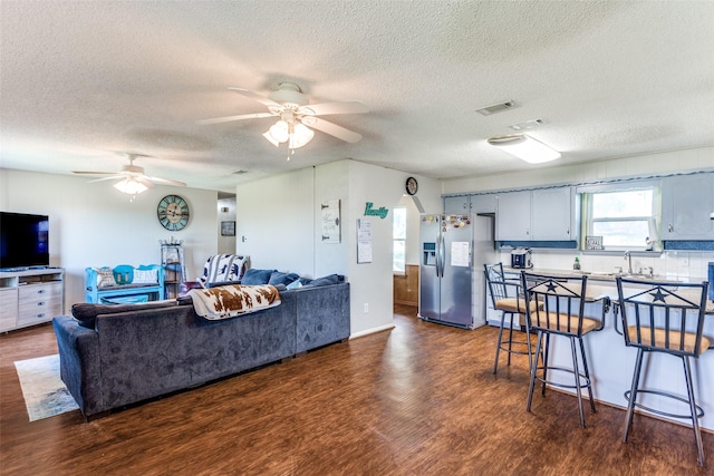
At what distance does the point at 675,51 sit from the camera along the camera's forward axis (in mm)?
2002

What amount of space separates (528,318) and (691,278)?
2.90 metres

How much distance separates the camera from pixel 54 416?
265 centimetres

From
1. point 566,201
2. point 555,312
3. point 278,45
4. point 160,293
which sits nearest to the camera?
point 278,45

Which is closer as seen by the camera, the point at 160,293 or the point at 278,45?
the point at 278,45

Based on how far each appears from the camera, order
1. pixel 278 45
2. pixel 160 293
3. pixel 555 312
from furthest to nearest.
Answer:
pixel 160 293, pixel 555 312, pixel 278 45

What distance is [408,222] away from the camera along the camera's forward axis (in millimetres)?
7281

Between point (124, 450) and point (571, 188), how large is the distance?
542 cm

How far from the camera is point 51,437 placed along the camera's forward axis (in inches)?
93.4

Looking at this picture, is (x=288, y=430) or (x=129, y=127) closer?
(x=288, y=430)

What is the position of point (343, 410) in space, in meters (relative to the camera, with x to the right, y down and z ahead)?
(-0.11, 1.31, 2.74)

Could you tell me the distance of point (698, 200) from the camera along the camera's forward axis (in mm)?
3938

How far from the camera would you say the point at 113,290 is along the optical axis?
218 inches

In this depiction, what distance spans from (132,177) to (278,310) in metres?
2.55

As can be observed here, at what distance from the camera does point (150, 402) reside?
287cm

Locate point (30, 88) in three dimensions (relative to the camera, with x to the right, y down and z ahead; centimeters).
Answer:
(-225, -103, 248)

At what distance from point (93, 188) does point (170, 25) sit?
18.4ft

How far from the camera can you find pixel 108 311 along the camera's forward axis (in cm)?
275

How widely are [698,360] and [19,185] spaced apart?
817 cm

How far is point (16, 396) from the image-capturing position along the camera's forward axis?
2965 millimetres

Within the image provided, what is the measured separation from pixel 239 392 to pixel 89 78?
257cm

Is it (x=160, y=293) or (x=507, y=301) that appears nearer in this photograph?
(x=507, y=301)

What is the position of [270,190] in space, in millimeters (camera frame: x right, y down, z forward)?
(-1436, -797, 5992)
